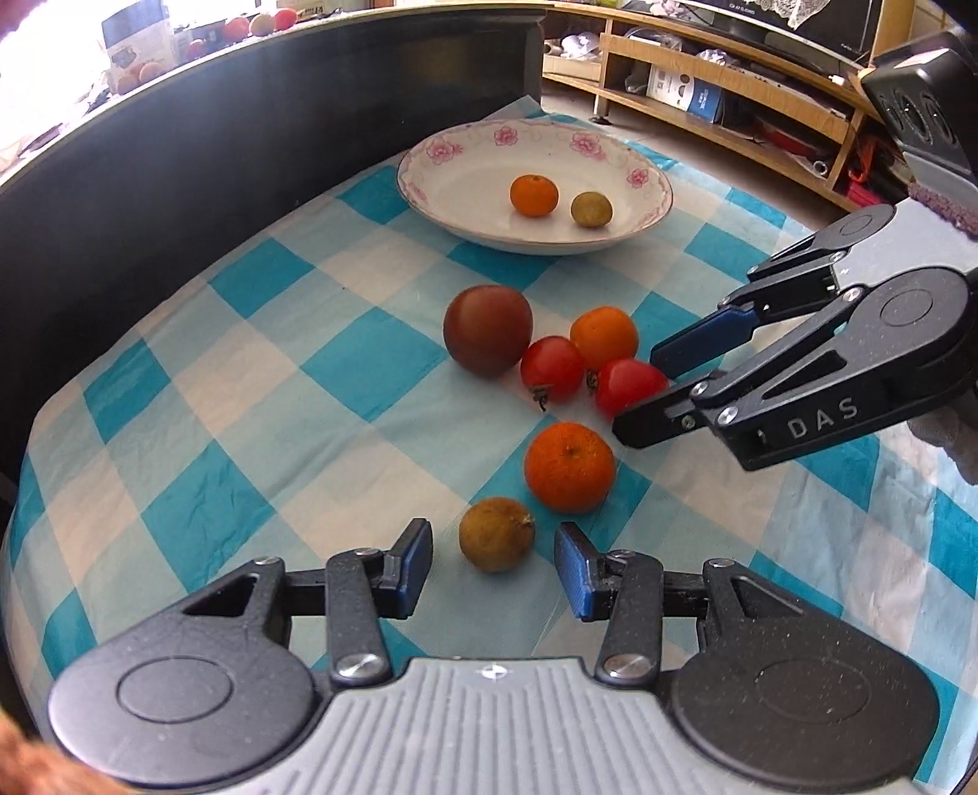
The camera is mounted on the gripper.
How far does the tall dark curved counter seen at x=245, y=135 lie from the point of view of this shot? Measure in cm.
Estimated at 22 centimetres.
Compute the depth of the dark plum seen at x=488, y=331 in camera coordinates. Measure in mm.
Depth: 189 millimetres.
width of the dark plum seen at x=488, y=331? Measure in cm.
Something like 4 centimetres.
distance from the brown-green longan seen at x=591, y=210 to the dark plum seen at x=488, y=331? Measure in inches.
Around 5 inches, point to point.
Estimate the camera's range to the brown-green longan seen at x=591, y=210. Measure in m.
Close to 0.25 metres.
